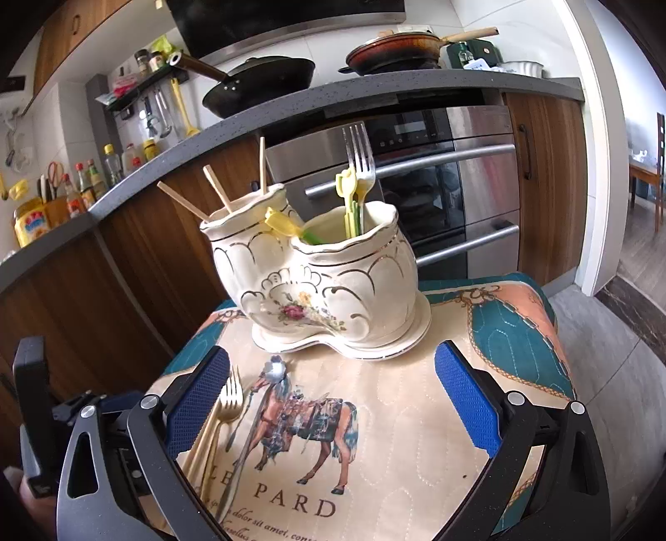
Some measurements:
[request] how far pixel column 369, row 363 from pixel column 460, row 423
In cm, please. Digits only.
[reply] 9.6
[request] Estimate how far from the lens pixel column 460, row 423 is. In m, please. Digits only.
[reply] 0.136
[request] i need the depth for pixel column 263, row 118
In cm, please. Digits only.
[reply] 37.6
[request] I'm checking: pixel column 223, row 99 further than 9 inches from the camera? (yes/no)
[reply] yes
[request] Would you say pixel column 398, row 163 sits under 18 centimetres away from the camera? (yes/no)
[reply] no
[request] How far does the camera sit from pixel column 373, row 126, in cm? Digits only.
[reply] 43.2
